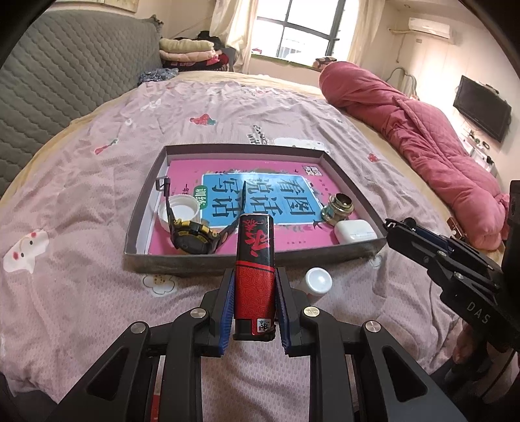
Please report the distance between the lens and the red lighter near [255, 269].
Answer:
About 0.113 m
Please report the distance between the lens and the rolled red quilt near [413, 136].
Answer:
About 0.599 m
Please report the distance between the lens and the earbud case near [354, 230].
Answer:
About 0.226 m
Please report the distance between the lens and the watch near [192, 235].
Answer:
About 0.169 m
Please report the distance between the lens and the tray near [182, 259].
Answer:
About 0.164 m
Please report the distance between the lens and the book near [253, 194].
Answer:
About 0.279 m
